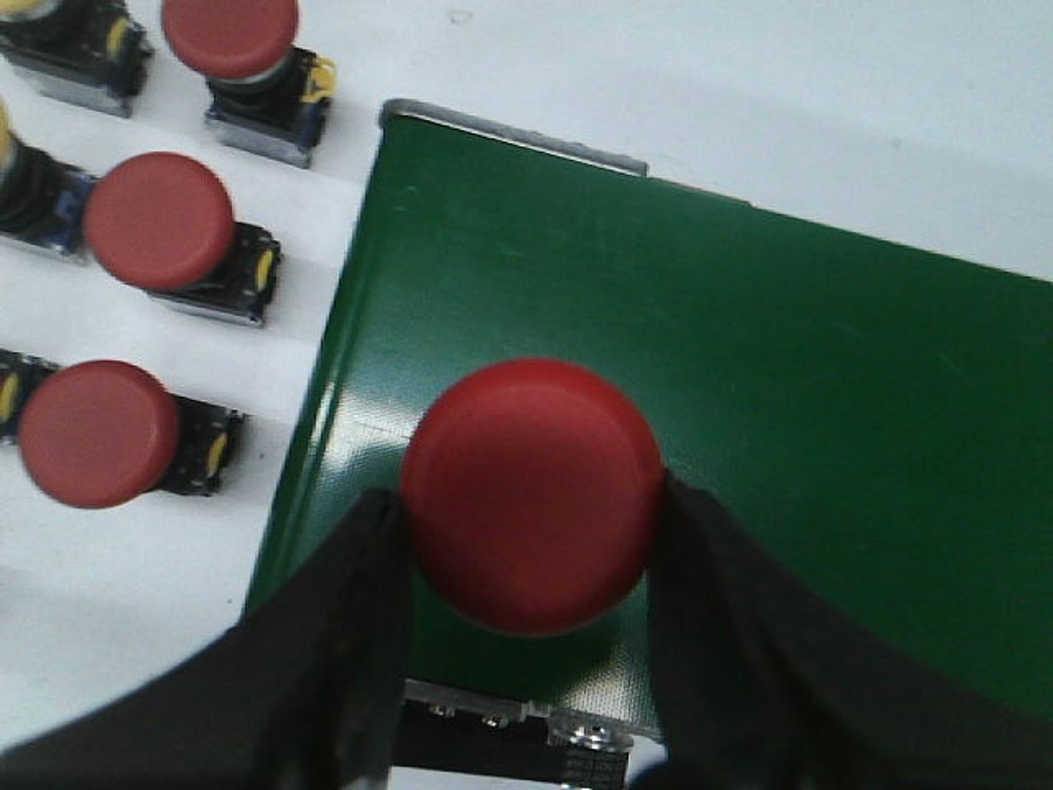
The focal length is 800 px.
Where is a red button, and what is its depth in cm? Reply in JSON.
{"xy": [532, 468], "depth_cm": 12.0}
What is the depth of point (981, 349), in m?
0.241
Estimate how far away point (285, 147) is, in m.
0.282
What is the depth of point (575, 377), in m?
0.124
